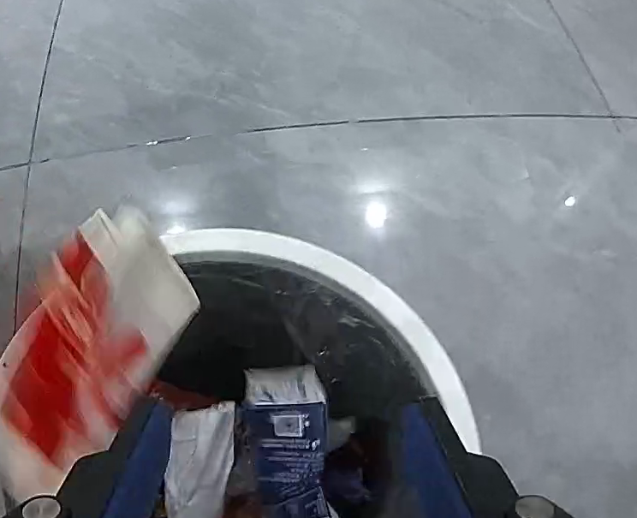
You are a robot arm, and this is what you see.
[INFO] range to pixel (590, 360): 52 cm
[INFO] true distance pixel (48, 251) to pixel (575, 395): 58 cm
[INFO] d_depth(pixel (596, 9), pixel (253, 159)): 18 cm
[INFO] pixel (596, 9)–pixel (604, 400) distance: 66 cm
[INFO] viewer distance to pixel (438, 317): 52 cm
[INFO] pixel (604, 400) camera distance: 50 cm
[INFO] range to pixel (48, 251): 51 cm
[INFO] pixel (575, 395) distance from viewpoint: 50 cm
